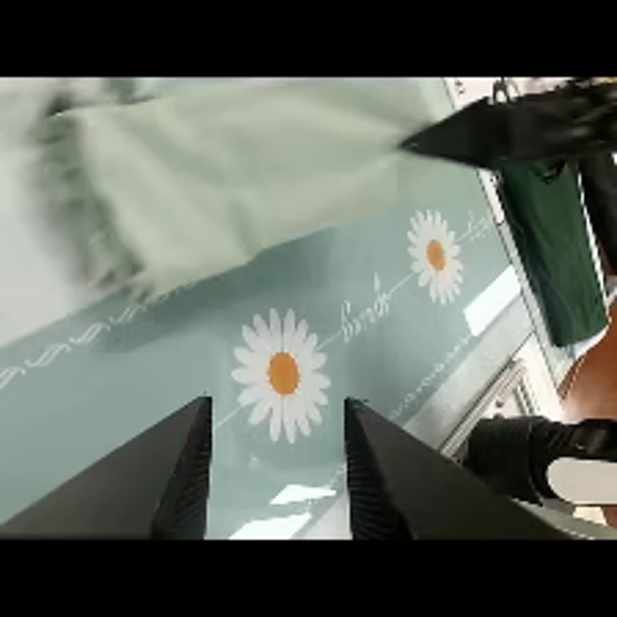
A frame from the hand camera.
The spot at pixel (x=97, y=403) is it farther from camera than the spot at pixel (x=590, y=271)?
Answer:
No.
distance from camera to the spot at pixel (x=439, y=285)? [centimeters] Round it.
Answer:
About 80cm.
Range to the spot at pixel (x=56, y=282)? [centimeters] Round it.
Answer:
About 45cm.
Quick one: depth of the spot at pixel (x=210, y=359)? [centimeters] Round it.
Answer:
About 53cm.
Report the depth difference of the spot at pixel (x=455, y=169) with respect to the spot at pixel (x=216, y=263). [centimeters] Round it.
Answer:
About 36cm.
